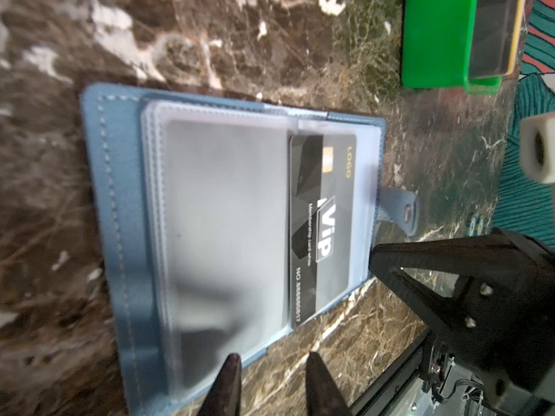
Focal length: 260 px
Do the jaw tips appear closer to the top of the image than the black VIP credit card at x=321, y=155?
no
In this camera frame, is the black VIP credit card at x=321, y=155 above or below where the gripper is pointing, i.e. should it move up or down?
up
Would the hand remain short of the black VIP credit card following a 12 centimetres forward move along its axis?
no
